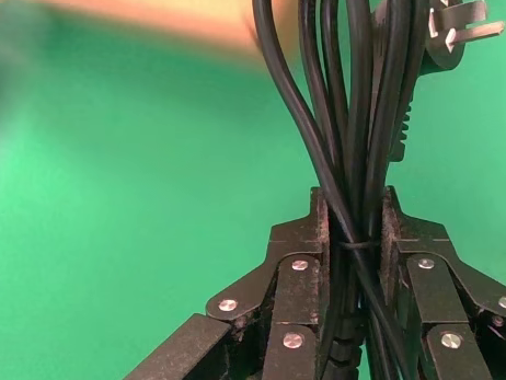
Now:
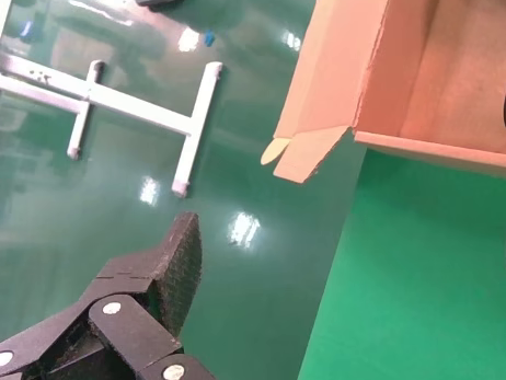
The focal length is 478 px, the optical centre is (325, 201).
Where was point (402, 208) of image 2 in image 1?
[72, 86]
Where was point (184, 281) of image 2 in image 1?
on the gripper
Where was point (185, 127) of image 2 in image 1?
out of view
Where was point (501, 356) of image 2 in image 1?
[147, 228]
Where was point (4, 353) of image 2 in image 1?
on the gripper
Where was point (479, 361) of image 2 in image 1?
[129, 235]
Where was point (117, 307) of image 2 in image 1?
on the gripper
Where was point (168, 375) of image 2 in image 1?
on the gripper
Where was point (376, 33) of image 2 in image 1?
out of view
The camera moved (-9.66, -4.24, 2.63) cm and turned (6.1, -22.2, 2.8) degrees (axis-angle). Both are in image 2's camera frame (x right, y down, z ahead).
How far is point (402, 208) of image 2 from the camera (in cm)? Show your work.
In image 1: (72, 86)
Lens distortion: small
With the camera's turn undone = (72, 86) rotated by (-6.1, 22.2, -2.8) degrees = (276, 156)
Shift in x = 276 − 402 = -126 px
Pixels from centre = 276 − 325 = -49 px
Depth = (focal length × move right − pixels from centre × move ahead) ÷ shift = (478 × (-9.66) − (-49) × 2.63) ÷ (-126) = (-4617.48 − (-128.87)) ÷ (-126) = -4488.61 ÷ (-126) = 35.6 cm
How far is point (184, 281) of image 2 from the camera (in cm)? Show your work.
In image 1: it moves with the camera, so can't triangulate
Depth ≈ 13.8 cm
